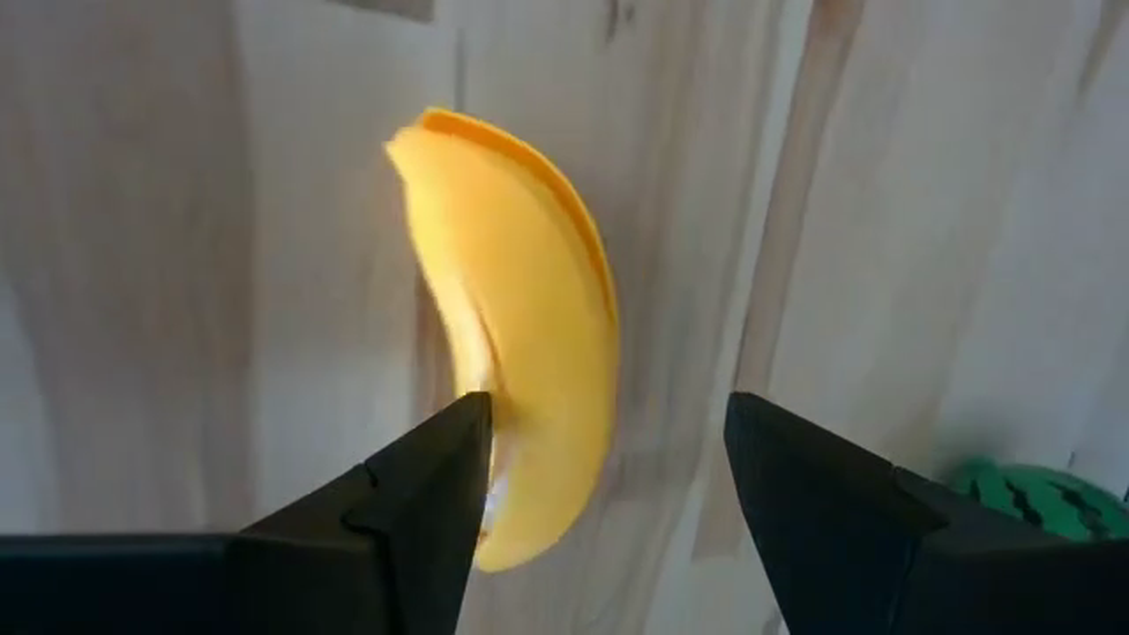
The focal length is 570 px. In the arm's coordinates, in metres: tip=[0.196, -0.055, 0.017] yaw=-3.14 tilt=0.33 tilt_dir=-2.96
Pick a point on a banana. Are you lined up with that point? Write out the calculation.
Banana: at (521, 336)
Spot straight below the gripper: (602, 400)
Error right in the picture ≈ -0.017 m
Error up in the picture ≈ 0.016 m
Picture right, in the arm's axes = (cos(yaw), sin(yaw)) = (cos(-3.14), sin(-3.14)) = (-1.000, -0.002)
Picture up, in the arm's axes = (-sin(yaw), cos(yaw)) = (0.002, -1.000)
Move = error right × picture right + error up × picture up = -0.017 × (-1.000, -0.002) + 0.016 × (0.002, -1.000) = (0.017, -0.016) m
Goal = tip + move = (0.196, -0.055) + (0.017, -0.016) = (0.213, -0.071) m
Distance to move = √(0.017² + (-0.016)²) = 0.023 m
Lined up (within 0.02 m)? 0.023 ≥ 0.02, so no
